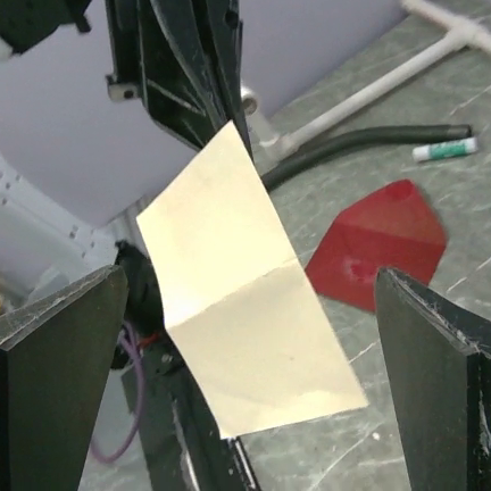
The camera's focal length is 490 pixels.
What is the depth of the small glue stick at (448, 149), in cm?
63.1
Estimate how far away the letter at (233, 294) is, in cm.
24.7
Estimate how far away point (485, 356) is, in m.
0.078
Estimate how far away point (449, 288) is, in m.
0.561
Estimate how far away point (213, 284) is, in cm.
24.3
